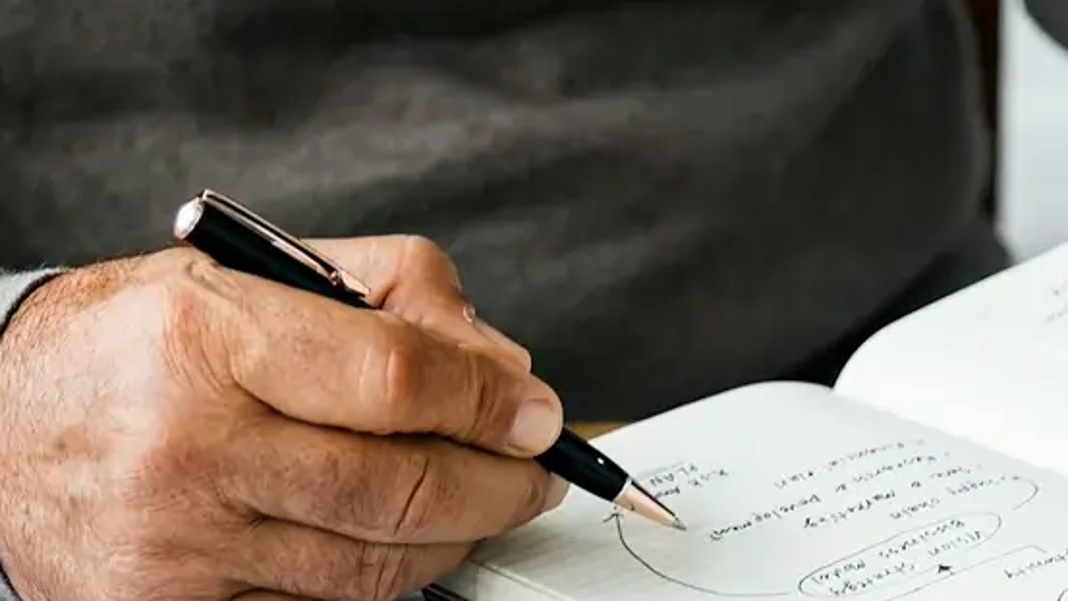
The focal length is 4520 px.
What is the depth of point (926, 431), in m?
1.097
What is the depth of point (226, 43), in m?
1.333
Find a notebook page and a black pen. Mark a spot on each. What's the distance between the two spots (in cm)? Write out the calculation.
Notebook page: at (895, 567), depth: about 101.3 cm
Black pen: at (335, 283), depth: about 102.4 cm
Difference in the image plane: about 14.1 cm
Depth difference = 102.4 - 101.3 = 1.1 cm
Straight-line distance = sqrt(difference in the image plane^2 + depth difference^2) = sqrt(14.1^2 + 1.1^2) = 14.1 cm
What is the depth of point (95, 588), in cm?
99.4
